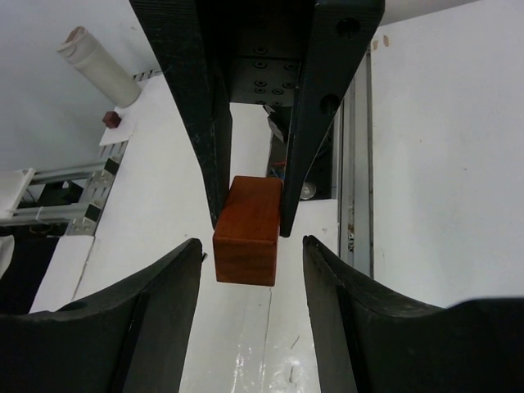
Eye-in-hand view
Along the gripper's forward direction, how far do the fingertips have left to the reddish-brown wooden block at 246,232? Still 0.7 centimeters.
